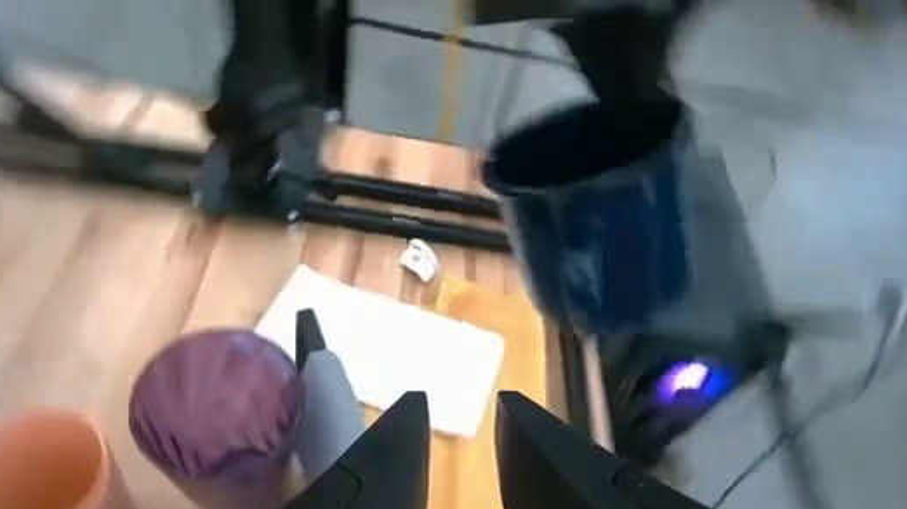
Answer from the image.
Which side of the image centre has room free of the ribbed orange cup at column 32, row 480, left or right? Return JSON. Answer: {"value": "right"}
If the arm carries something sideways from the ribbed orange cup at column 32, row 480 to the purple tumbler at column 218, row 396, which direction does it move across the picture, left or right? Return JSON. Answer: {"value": "right"}
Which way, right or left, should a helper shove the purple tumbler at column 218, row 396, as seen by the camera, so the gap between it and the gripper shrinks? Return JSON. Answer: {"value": "right"}
